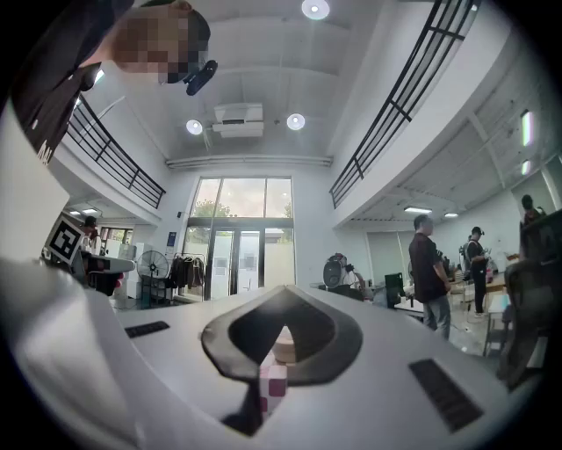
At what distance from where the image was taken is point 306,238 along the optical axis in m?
3.695

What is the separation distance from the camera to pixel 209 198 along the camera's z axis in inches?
167.50

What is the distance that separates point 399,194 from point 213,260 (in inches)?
193.10

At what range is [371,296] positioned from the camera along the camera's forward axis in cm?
268.8

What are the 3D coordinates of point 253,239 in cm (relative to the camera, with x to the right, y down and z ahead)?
(-95.7, 52.2, 386.5)

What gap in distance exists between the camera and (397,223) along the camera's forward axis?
163.79 inches

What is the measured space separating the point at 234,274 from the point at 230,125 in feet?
14.441

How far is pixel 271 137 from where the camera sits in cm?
436.7

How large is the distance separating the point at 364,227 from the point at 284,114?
14.825ft

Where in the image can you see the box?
[284, 349]

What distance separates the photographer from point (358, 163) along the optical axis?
263.2cm

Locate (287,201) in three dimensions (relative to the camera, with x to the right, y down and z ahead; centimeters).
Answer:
(7.7, -68.1, 436.0)

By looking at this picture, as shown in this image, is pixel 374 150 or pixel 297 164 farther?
pixel 297 164

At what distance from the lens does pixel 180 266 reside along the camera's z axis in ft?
9.267

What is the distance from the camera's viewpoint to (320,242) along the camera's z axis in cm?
368.3

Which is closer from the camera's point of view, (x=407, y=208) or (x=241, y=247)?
(x=407, y=208)

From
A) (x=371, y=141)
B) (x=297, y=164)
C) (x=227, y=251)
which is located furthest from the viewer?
(x=297, y=164)

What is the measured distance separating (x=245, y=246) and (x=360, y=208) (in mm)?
3206
